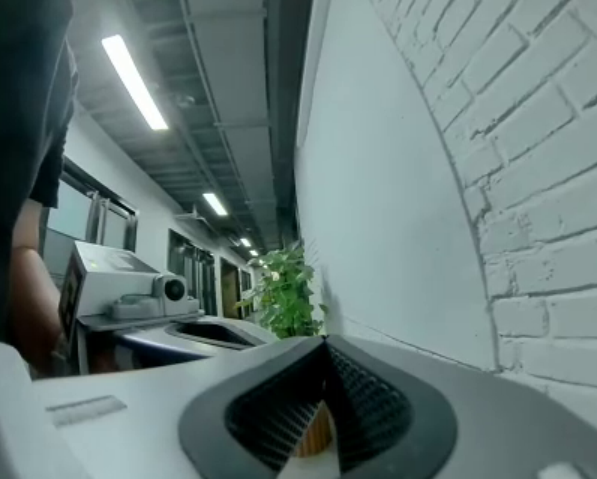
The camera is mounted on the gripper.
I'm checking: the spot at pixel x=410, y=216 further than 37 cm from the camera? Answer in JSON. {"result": true}
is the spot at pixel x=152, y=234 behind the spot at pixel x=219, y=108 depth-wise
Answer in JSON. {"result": true}
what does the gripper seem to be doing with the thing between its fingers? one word Holding
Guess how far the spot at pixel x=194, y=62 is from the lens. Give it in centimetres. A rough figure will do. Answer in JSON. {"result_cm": 179}
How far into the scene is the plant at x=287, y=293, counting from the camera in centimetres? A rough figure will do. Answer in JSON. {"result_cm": 144}
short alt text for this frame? Wrist camera view of an office hallway
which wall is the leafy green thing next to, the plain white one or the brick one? It's next to the plain white wall.
